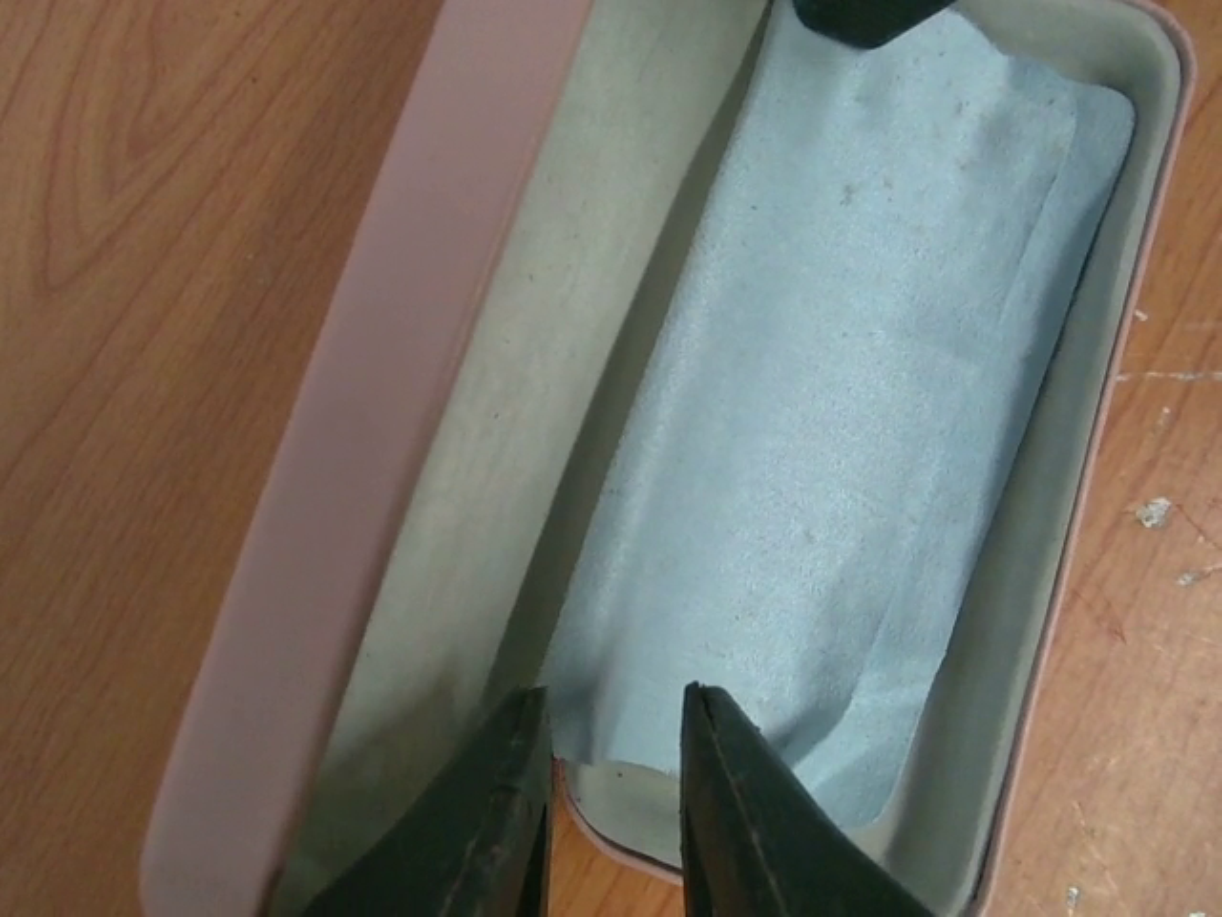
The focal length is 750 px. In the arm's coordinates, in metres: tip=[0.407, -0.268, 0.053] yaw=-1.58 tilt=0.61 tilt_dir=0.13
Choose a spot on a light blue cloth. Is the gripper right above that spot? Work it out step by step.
Light blue cloth: at (860, 339)
Spot straight below the gripper: (634, 698)
Error right in the image ~ 0.041 m
Error up in the image ~ 0.062 m
Image right, in the arm's axes = (cos(yaw), sin(yaw)) = (cos(-1.58), sin(-1.58)) = (-0.009, -1.000)
Image up, in the arm's axes = (-sin(yaw), cos(yaw)) = (1.000, -0.009)
Move = error right * image right + error up * image up = 0.041 * (-0.009, -1.000) + 0.062 * (1.000, -0.009) = (0.062, -0.042) m
Goal = tip + move = (0.407, -0.268) + (0.062, -0.042) = (0.469, -0.310) m
Length of the move = sqrt(0.062**2 + (-0.042)**2) = 0.075 m
Lined up (within 0.02 m)? 0.075 >= 0.02, so no
